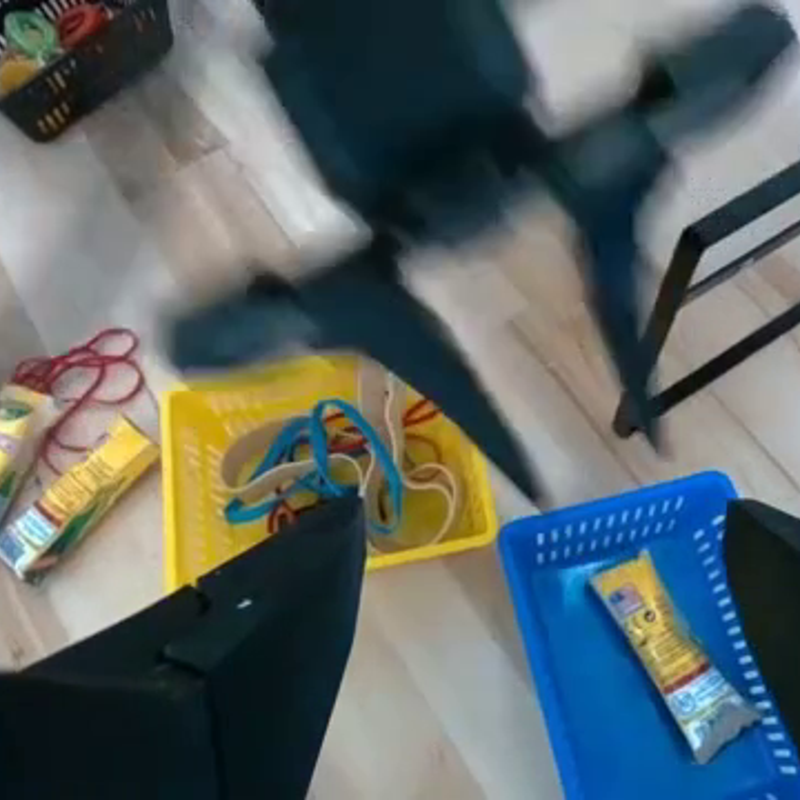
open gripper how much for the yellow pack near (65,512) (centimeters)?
around 3.0cm
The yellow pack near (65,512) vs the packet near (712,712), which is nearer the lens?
the packet
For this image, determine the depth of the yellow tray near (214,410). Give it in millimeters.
around 384mm
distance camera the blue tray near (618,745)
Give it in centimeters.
around 34.0cm
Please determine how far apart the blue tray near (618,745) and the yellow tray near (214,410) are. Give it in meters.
around 0.264m
